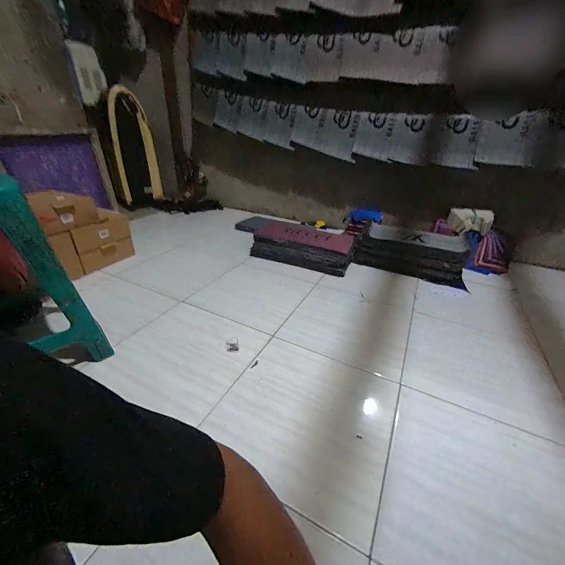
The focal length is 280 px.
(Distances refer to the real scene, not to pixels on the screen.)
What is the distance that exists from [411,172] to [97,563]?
6.165ft

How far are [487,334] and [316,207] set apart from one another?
52.64 inches

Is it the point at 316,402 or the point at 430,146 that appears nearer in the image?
the point at 316,402

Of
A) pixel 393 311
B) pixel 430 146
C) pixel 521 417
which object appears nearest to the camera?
pixel 521 417

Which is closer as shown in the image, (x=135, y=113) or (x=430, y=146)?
(x=430, y=146)

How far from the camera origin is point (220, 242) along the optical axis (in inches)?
69.46

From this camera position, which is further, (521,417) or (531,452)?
(521,417)

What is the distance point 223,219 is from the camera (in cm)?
197.0

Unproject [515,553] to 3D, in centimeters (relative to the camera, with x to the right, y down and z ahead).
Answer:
(38.4, 44.7, 45.8)

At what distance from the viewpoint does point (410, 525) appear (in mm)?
492

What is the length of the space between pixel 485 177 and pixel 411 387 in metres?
1.315

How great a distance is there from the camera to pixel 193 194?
7.756 ft

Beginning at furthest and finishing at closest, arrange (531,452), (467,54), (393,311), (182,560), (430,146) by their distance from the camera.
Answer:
(430,146) > (467,54) > (393,311) > (531,452) > (182,560)

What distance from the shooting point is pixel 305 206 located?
6.838 ft

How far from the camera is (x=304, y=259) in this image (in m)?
1.378

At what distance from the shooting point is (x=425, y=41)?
127.9 centimetres

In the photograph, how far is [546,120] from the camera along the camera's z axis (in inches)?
47.65

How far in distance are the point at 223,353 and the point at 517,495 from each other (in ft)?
2.388

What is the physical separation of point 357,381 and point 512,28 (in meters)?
1.565

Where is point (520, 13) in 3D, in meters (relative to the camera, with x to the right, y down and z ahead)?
(0.955, -1.077, 1.113)

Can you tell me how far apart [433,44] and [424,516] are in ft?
5.770

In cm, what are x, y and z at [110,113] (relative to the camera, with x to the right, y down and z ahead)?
(-103.9, -101.7, 167.4)

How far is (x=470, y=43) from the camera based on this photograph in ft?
4.050
